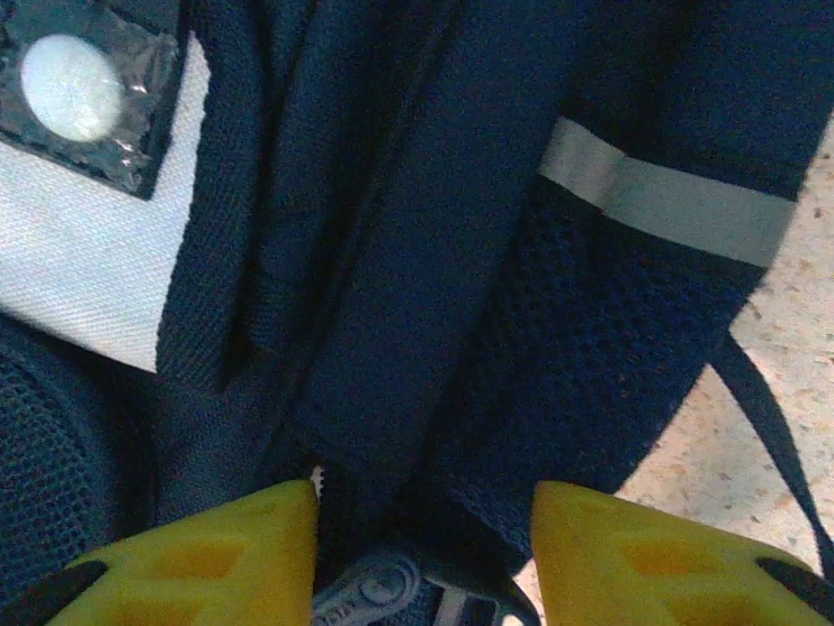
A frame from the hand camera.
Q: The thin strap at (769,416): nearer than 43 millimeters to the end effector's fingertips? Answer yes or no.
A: No.
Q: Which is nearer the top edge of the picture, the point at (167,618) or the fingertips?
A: The fingertips.
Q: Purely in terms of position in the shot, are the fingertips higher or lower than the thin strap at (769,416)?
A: Lower.
